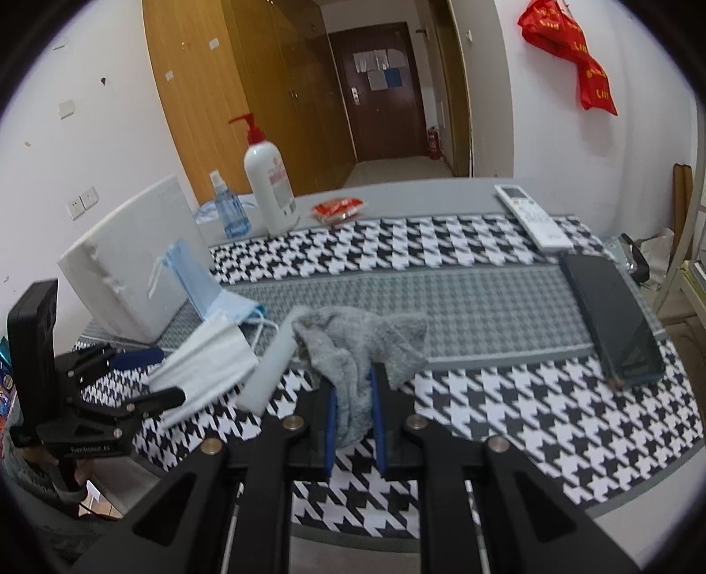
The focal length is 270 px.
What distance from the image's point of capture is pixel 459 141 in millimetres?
2173

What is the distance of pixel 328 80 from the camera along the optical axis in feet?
7.70

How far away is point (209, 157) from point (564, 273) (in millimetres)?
1714

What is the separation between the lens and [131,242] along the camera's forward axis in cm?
23.0

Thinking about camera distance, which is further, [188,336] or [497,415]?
[188,336]

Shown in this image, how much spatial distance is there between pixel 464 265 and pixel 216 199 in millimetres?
401

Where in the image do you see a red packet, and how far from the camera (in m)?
(337,207), 0.378 m

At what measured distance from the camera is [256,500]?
0.155 feet

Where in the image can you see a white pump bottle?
(269, 189)

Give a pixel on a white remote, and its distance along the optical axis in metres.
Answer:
(532, 217), 0.276 metres

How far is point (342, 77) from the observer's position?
2658 millimetres

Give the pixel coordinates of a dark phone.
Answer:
(613, 318)

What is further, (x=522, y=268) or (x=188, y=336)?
(x=188, y=336)

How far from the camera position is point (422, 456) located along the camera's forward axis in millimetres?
68

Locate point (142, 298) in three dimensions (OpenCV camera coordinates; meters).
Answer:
(-0.252, -0.003, 0.251)

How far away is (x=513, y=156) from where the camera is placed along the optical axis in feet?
3.15

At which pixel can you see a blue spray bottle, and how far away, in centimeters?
(230, 212), 41.8 centimeters

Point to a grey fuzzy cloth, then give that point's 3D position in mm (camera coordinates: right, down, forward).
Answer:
(357, 348), at (2, 22, 125)

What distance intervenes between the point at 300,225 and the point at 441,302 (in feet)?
0.89

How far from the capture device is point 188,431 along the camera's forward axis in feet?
0.58

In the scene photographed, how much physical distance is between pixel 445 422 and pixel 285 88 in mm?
2076

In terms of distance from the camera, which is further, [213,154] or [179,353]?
[213,154]

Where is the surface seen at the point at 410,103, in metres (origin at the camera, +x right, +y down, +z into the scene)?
(0.744, -2.581, 2.802)
